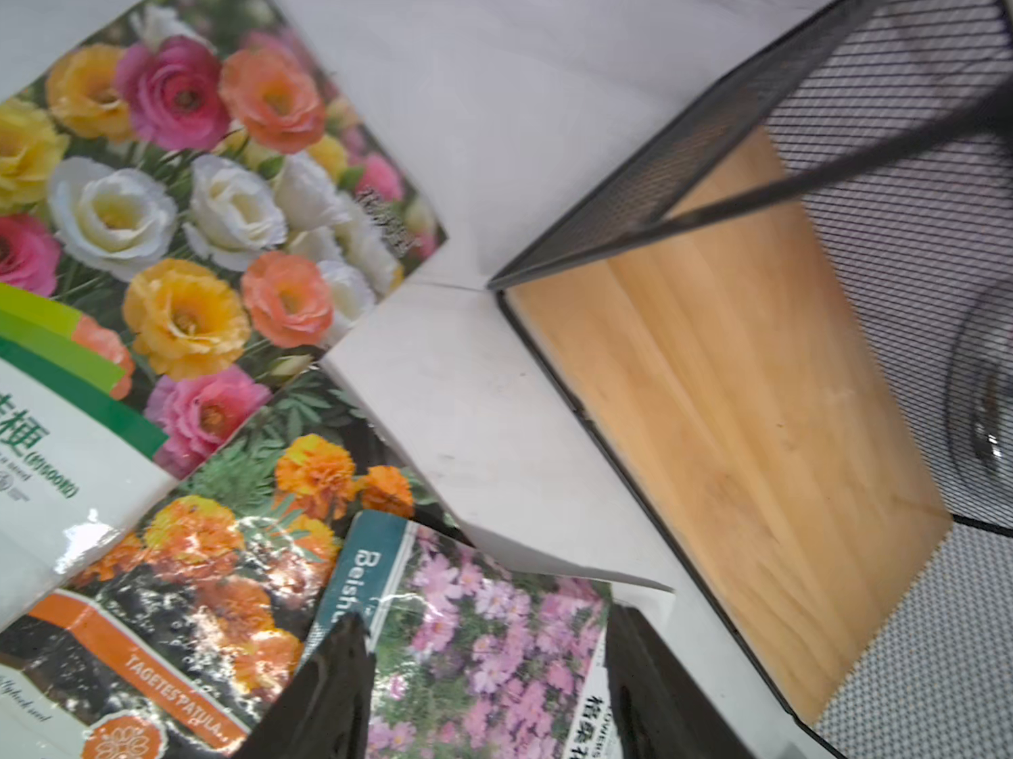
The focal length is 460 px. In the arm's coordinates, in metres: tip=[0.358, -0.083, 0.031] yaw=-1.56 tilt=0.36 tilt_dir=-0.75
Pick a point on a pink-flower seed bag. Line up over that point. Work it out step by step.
Pink-flower seed bag: pixel (480, 672)
Where the gripper would land: (415, 472)
Error right in the picture ≈ 0.020 m
Error up in the picture ≈ -0.074 m
Picture right, in the arm's axes = (cos(yaw), sin(yaw)) = (cos(-1.56), sin(-1.56)) = (0.011, -1.000)
Picture up, in the arm's axes = (-sin(yaw), cos(yaw)) = (1.000, 0.011)
Move = error right × picture right + error up × picture up = 0.020 × (0.011, -1.000) + (-0.074) × (1.000, 0.011) = (-0.074, -0.021) m
Target = tip + move = (0.358, -0.083) + (-0.074, -0.021) = (0.284, -0.104) m
Distance to move = √((-0.074)² + (-0.021)²) = 0.077 m
Lined up already (within 0.02 m)? 0.077 ≥ 0.02, so no
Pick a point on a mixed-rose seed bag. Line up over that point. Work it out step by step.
Mixed-rose seed bag: pixel (122, 194)
Where the gripper would land: (415, 472)
Error right in the picture ≈ -0.079 m
Error up in the picture ≈ 0.088 m
Picture right, in the arm's axes = (cos(yaw), sin(yaw)) = (cos(-1.56), sin(-1.56)) = (0.011, -1.000)
Picture up, in the arm's axes = (-sin(yaw), cos(yaw)) = (1.000, 0.011)
Move = error right × picture right + error up × picture up = -0.079 × (0.011, -1.000) + 0.088 × (1.000, 0.011) = (0.087, 0.080) m
Target = tip + move = (0.358, -0.083) + (0.087, 0.080) = (0.445, -0.003) m
Distance to move = √(0.087² + 0.080²) = 0.118 m
Lined up already (within 0.02 m)? 0.118 ≥ 0.02, so no
